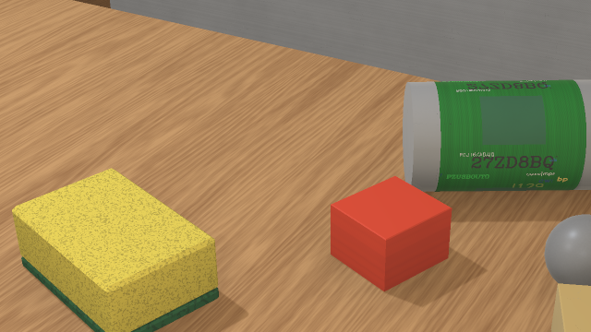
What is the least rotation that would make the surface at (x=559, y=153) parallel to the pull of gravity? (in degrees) 10
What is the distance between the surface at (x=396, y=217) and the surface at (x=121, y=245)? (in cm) 13.8
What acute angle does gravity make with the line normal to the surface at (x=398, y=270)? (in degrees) 90
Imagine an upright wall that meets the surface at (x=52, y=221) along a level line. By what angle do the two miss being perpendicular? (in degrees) 0
